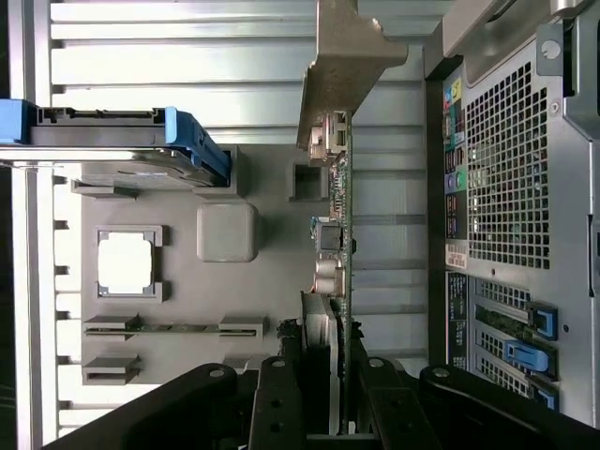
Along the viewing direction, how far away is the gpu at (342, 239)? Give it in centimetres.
About 13.7 cm.
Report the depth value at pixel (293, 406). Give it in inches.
About 3.3 in from the camera.
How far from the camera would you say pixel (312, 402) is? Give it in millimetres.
It's 121 mm away.
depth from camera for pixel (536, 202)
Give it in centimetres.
Roughly 19.4 cm.
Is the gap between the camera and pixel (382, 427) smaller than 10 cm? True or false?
True.
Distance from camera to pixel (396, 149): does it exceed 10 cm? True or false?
True.
